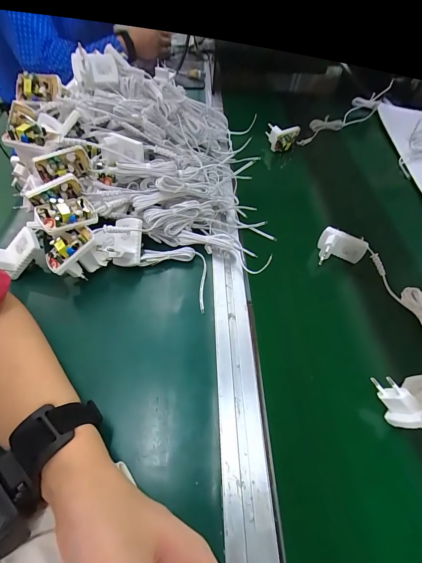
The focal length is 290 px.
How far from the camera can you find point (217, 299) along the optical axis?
35.5 centimetres

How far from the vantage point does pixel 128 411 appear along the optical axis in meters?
0.283

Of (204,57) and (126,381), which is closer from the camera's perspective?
(126,381)

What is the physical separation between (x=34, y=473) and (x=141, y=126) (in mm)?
422

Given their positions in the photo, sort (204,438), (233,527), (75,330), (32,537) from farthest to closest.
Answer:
1. (75,330)
2. (204,438)
3. (233,527)
4. (32,537)

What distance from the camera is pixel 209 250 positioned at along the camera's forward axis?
401 mm

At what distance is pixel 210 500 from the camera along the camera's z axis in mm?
237

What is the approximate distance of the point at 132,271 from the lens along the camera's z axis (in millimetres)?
379

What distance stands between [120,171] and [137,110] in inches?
3.76

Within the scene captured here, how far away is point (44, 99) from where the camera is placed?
393 millimetres

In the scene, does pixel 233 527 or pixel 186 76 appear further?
pixel 186 76

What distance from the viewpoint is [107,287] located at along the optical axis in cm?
36.5

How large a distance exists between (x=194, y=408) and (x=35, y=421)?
13.4 cm

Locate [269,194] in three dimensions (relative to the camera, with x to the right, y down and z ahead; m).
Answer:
(0.140, -0.207, 0.690)

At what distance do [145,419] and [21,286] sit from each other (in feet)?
0.732

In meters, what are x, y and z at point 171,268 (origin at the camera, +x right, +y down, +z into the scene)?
(-0.052, -0.018, 0.388)

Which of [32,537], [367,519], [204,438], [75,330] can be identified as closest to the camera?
[32,537]

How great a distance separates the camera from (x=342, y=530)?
1.339 ft

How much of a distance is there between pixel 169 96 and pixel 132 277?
27.9 cm

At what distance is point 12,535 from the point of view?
185 mm

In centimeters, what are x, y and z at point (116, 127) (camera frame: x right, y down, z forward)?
(-13.7, -22.2, 41.9)

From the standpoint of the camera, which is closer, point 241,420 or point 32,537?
point 32,537

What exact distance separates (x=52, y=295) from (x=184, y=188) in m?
0.211
